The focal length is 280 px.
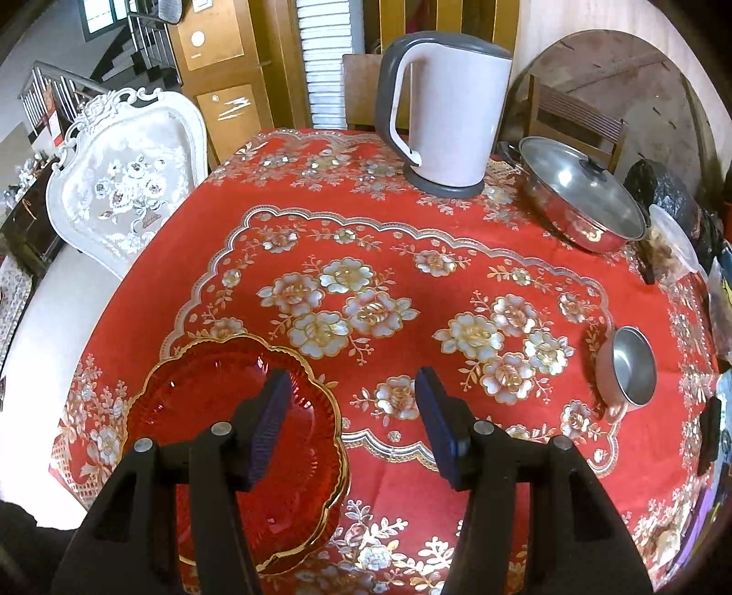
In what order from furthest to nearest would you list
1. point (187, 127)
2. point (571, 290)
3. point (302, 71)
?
1. point (302, 71)
2. point (187, 127)
3. point (571, 290)

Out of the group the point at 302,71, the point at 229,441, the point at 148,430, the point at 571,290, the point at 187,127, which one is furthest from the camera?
the point at 302,71

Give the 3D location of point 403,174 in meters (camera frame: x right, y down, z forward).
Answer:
(0.086, -0.209, 0.433)

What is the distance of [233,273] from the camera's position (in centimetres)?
33.6

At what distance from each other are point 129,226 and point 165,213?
4.53 inches

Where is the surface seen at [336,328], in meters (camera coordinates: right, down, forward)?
(-0.017, 0.029, 0.290)

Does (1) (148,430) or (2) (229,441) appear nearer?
(2) (229,441)

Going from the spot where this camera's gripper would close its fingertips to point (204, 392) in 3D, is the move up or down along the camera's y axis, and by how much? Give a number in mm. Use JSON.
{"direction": "down", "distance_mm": 32}

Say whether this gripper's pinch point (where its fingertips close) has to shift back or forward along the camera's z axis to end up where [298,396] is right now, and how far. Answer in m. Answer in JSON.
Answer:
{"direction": "forward", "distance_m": 0.038}

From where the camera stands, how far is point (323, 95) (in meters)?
0.833

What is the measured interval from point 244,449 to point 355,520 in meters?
0.189

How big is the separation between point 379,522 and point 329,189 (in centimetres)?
43.6

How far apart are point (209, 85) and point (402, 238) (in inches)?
40.86

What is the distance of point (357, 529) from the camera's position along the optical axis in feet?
0.602

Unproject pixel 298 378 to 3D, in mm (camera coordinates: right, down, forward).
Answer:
(-34, 50, 173)

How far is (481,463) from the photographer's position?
0.200 ft

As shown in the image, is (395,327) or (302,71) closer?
(395,327)

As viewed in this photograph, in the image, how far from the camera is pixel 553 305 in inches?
11.36

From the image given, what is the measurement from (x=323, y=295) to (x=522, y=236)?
0.295 meters

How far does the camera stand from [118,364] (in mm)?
271

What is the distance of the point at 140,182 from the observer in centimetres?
53.7

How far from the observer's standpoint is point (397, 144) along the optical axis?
0.334 metres

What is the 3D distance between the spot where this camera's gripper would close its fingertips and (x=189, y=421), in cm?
13.3

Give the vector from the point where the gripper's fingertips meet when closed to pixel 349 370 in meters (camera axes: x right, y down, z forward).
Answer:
(-0.002, 0.032, 0.135)

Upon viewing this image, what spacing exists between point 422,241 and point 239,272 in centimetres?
23.5

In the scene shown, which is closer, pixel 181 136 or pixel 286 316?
pixel 286 316

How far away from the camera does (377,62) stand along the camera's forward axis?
25.81 inches
